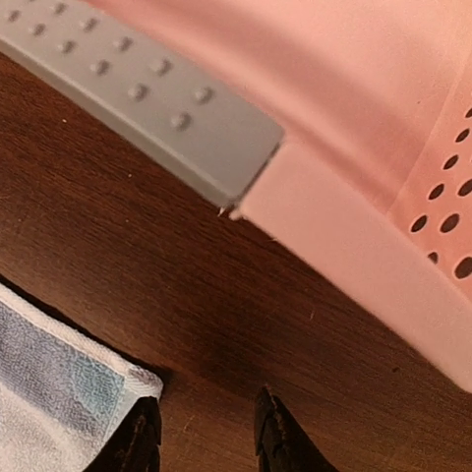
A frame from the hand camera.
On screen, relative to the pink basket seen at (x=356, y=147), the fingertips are lower.
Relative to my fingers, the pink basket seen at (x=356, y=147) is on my right.
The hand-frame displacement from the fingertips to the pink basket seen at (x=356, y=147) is 5.9 cm right, 7.0 cm up and 6.1 cm forward.
